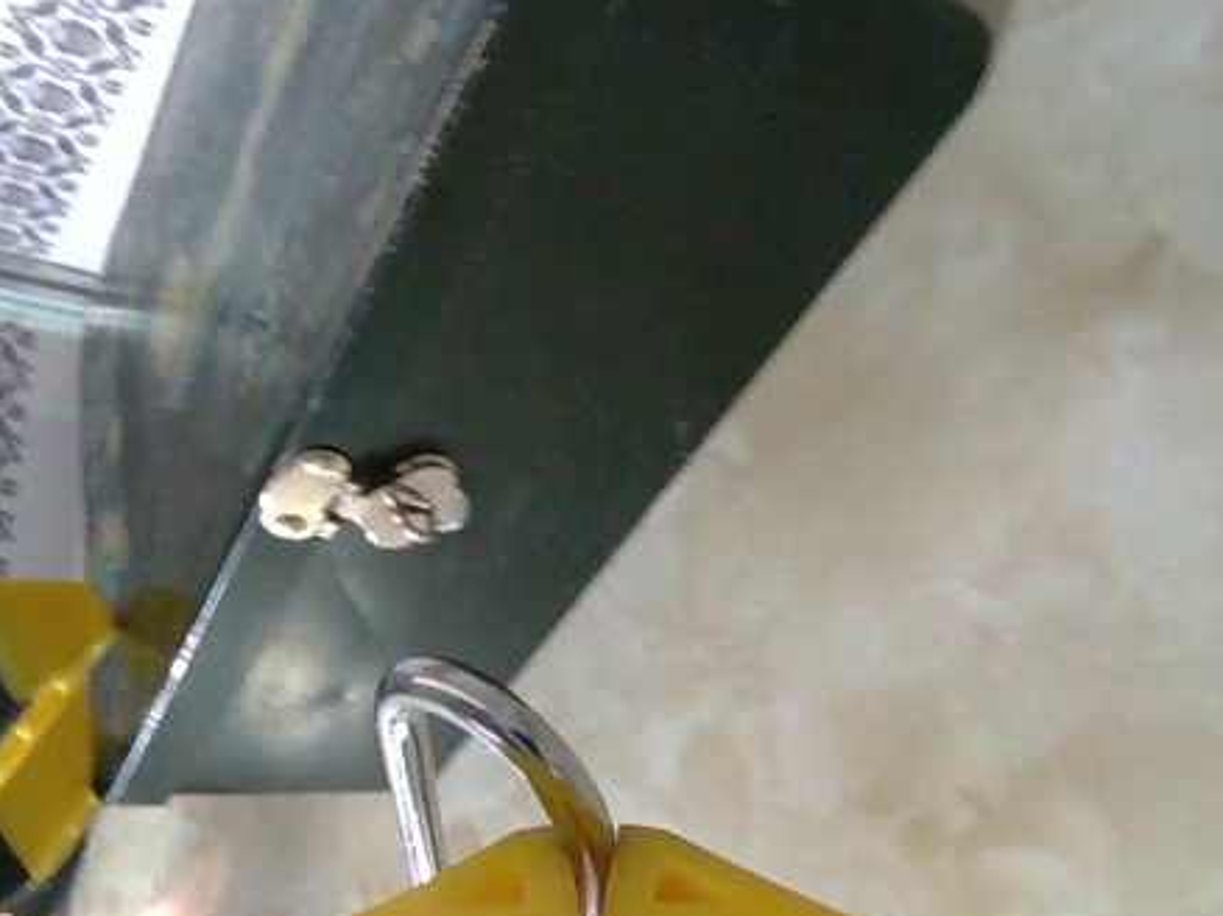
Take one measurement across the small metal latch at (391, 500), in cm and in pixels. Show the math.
Physical span ≈ 3.9 cm
Endpoints: (260, 494), (467, 505)
Span in the image = √((467 − 260)² + (505 − 494)²) = 207 px
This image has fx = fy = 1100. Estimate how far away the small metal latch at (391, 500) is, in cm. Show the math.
Distance from the camera = focal length × physical span / span in the image = 1100 × 3.9 / 207 = 20.7 cm
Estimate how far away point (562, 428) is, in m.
0.211
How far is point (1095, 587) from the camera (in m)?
0.156
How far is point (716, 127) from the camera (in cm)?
17.0
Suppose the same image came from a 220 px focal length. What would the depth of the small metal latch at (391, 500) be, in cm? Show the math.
Distance from the camera = focal length × physical span / span in the image = 220 × 3.9 / 207 = 4.1 cm
